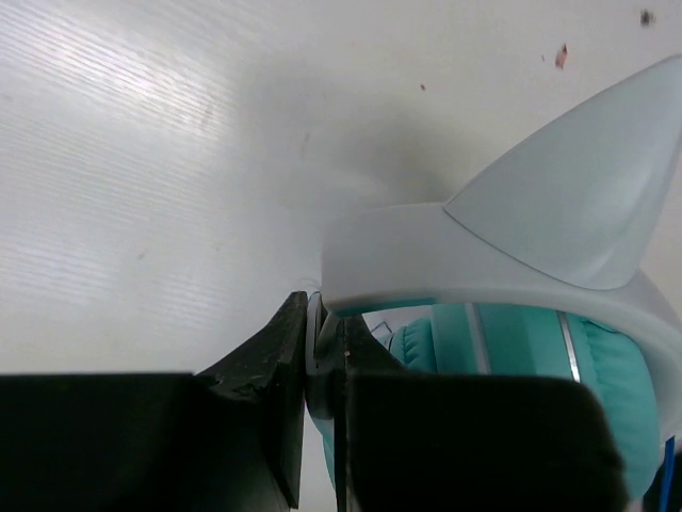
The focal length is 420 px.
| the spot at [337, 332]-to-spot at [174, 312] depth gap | 19 cm |
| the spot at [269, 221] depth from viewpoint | 29 cm |
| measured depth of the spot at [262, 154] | 28 cm |
